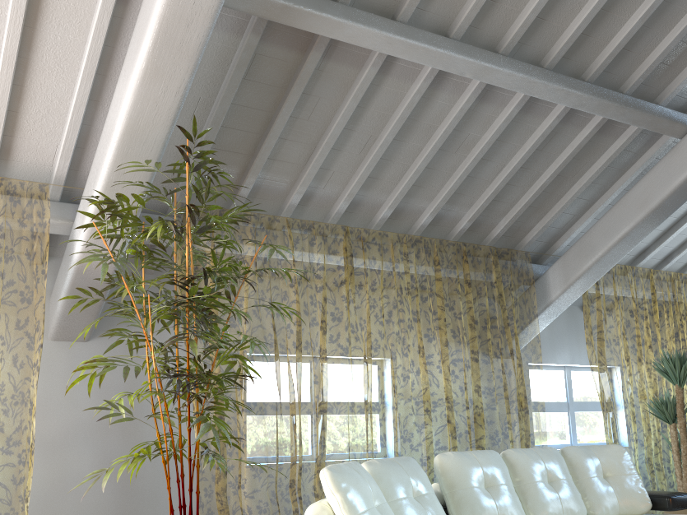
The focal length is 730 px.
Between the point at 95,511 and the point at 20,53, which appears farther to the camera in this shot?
the point at 95,511

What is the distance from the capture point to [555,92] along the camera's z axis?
17.0 feet

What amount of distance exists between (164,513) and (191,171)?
2.87m

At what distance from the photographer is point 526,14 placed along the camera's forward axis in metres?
4.84

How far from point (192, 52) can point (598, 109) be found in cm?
314

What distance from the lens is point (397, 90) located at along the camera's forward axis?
5144 millimetres

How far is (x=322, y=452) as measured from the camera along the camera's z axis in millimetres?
13157

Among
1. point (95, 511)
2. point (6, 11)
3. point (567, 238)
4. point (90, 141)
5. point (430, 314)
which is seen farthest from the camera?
point (430, 314)

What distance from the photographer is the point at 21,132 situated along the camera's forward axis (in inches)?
182

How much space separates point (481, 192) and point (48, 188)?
7.44 meters

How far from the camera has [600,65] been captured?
538 centimetres

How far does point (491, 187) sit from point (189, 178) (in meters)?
3.12

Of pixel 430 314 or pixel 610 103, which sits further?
pixel 430 314

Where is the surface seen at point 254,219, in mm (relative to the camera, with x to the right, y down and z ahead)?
(-1340, -575, 11029)

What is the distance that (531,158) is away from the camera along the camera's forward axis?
20.1ft

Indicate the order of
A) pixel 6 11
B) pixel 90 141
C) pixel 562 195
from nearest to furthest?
pixel 6 11, pixel 90 141, pixel 562 195

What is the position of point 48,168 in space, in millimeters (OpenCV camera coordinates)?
(-1968, -595, 4895)

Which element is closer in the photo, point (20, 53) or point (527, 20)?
point (20, 53)

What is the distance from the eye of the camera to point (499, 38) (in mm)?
5016

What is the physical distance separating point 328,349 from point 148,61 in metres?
7.52

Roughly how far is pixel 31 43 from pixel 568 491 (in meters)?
3.91

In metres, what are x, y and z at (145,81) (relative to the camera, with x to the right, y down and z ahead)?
(-1.04, -0.92, 3.87)

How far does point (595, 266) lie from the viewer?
666 centimetres
